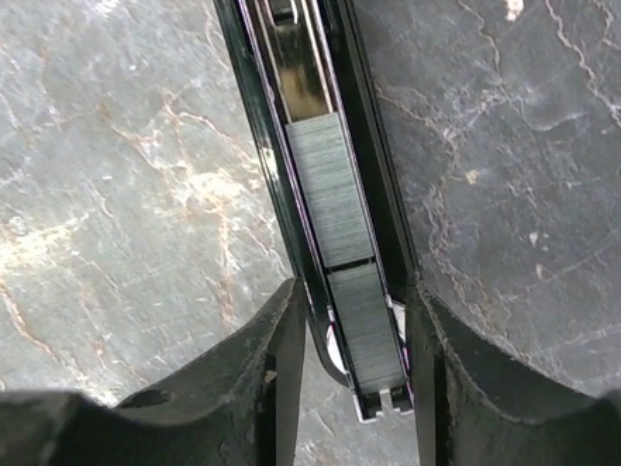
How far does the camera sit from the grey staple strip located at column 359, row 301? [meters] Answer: I'd estimate 0.151 m.
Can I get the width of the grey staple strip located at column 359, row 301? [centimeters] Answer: Roughly 1.3 cm.
